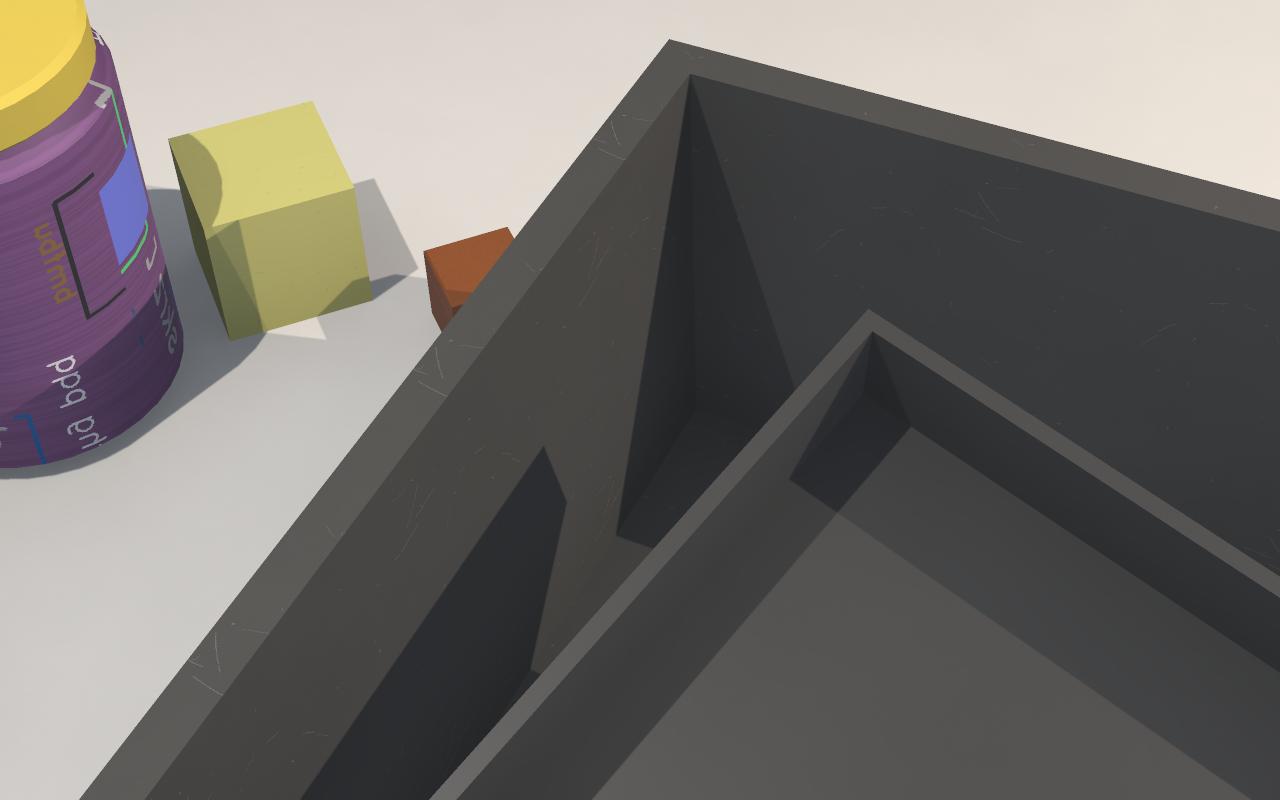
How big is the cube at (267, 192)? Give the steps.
True span ≈ 6.2 cm
Edge pixels: (248, 118), (301, 320)
Apparent span = √((301 − 248)² + (320 − 118)²) = 209 px
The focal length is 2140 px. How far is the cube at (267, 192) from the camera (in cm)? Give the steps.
Distance = focal length × true span / apparent span = 2140 × 6.2 / 209 = 63.5 cm
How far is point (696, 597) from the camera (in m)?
0.456
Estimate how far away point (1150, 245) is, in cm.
48.9
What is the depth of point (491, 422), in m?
0.468
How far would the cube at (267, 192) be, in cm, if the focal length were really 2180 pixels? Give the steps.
Distance = focal length × true span / apparent span = 2180 × 6.2 / 209 = 64.7 cm
